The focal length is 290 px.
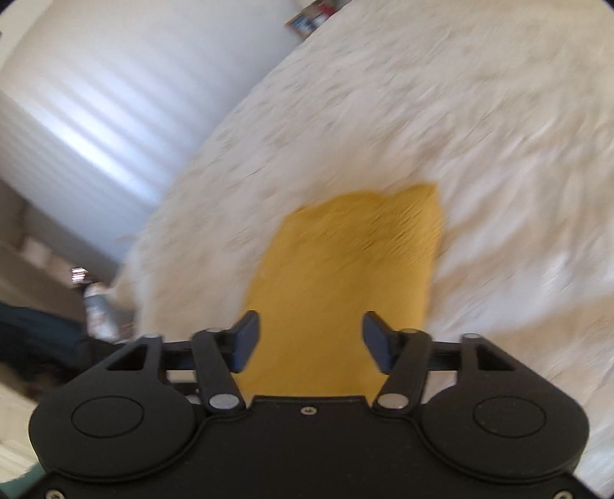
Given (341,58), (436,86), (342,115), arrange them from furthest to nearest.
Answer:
(341,58)
(342,115)
(436,86)

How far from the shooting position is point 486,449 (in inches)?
1.45

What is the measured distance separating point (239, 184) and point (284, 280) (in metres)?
0.310

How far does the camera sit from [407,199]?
0.865ft

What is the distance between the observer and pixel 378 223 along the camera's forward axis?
0.892ft

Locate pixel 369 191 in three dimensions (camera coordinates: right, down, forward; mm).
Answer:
(65, -68, 306)

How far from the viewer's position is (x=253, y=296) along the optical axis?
34.0 cm

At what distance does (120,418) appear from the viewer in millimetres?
43

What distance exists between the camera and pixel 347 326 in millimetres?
234

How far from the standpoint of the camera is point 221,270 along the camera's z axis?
433 millimetres

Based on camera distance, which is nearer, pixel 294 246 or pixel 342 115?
pixel 294 246

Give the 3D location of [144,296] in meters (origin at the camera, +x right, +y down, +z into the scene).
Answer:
(-0.415, 0.106, 0.626)

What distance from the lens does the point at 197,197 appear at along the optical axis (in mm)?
683

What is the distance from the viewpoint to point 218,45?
118.3cm

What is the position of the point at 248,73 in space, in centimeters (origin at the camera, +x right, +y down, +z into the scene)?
(-34.2, -99.6, 134.1)

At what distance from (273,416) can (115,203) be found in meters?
1.667

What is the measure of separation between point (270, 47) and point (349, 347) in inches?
66.52

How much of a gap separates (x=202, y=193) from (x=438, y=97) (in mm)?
575

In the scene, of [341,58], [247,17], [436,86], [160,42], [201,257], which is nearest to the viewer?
[436,86]

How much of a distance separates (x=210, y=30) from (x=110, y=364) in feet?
5.516

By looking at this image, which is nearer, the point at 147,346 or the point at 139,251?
the point at 147,346

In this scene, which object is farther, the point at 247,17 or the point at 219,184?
the point at 247,17

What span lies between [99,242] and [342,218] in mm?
1831
